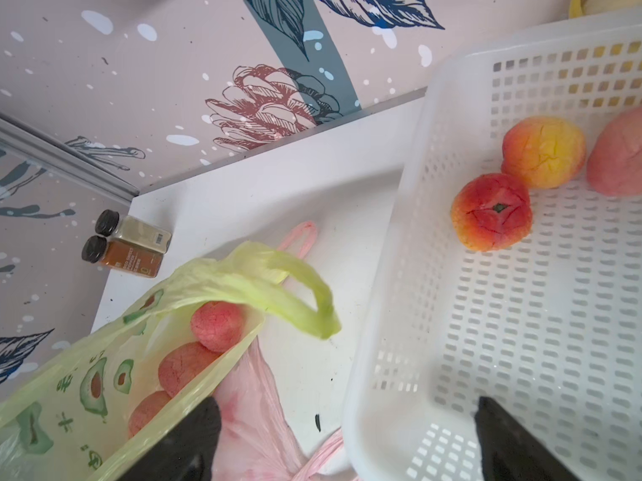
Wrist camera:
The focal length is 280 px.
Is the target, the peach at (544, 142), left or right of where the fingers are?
Right.
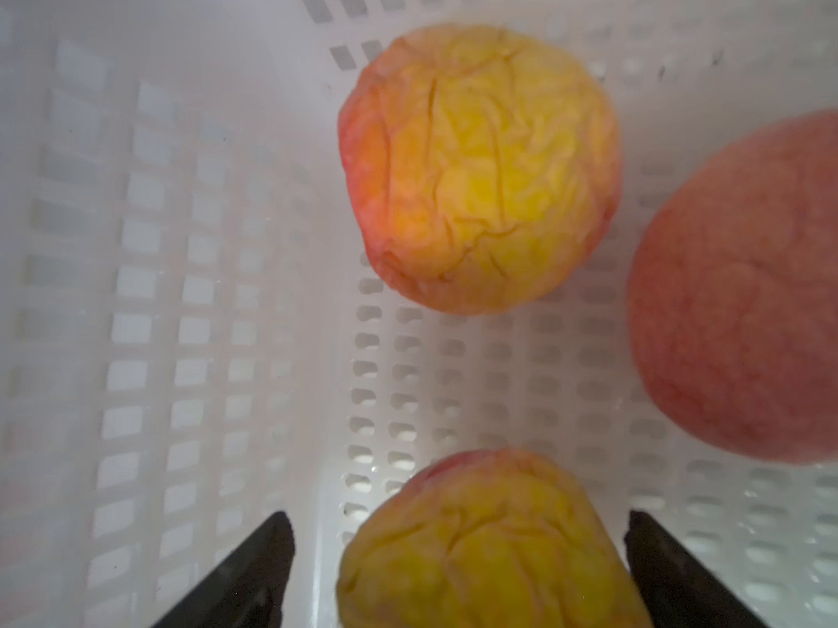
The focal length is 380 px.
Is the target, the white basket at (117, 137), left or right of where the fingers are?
Left.
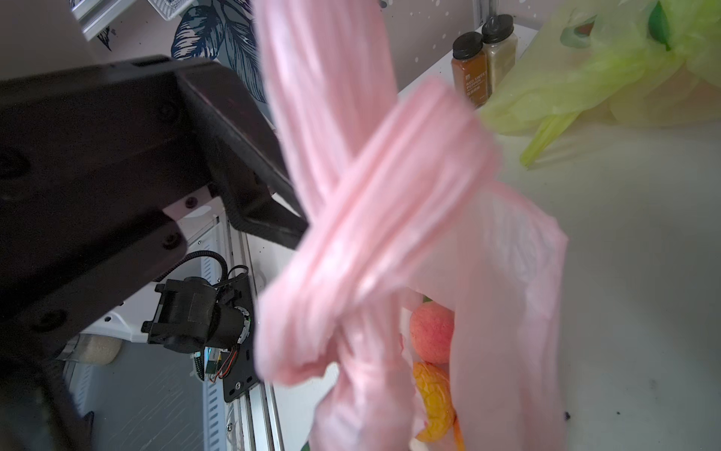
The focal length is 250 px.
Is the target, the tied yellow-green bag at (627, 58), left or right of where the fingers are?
Right.
